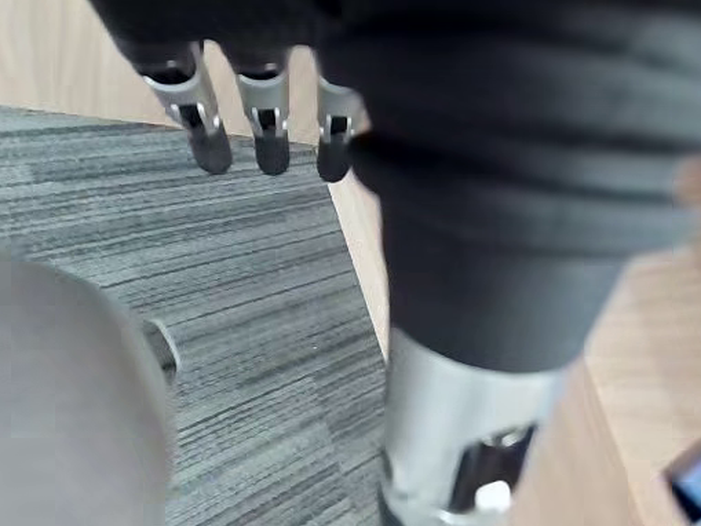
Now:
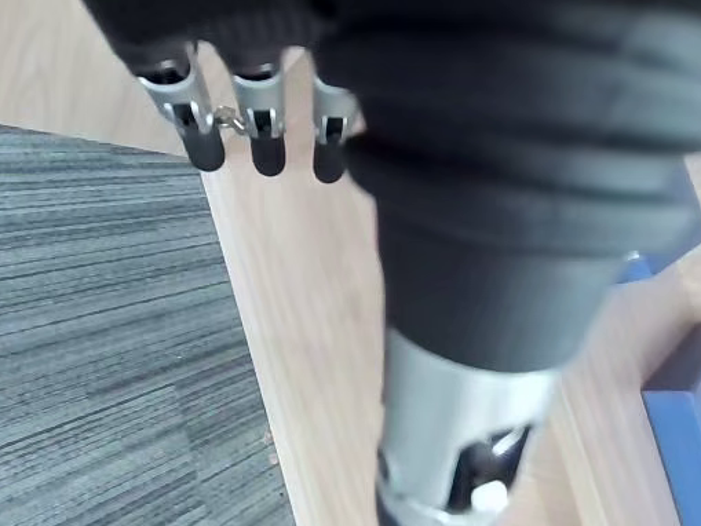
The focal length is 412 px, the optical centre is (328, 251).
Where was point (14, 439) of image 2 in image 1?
[176, 429]
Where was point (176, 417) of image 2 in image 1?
[317, 408]
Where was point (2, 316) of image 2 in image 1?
[160, 309]
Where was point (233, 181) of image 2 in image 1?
hidden
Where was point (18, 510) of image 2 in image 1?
[184, 498]
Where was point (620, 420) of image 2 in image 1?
out of view
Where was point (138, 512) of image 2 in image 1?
[288, 503]
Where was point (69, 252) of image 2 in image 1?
[211, 246]
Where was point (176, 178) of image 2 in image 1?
[298, 167]
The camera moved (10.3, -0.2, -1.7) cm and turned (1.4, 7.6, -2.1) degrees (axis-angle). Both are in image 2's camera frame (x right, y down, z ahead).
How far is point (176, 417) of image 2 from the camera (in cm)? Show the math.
In image 1: (317, 408)
Lens distortion: small
Corrected for the turn = (317, 408) rotated by (-1.4, -7.6, 2.1) degrees = (255, 420)
Disparity in x = 255 − 176 = 79 px
Pixels from centre = 255 − 328 = -73 px
Depth = (focal length × move right − pixels from centre × move ahead) ÷ disparity = (412 × 10.3 − (-73) × (-1.7)) ÷ 79 = (4243.6 − 124.1) ÷ 79 = 4119.5 ÷ 79 = 52.1 cm
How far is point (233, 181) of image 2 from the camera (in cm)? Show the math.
In image 1: hidden, so can't triangulate
Depth ≈ 57.5 cm
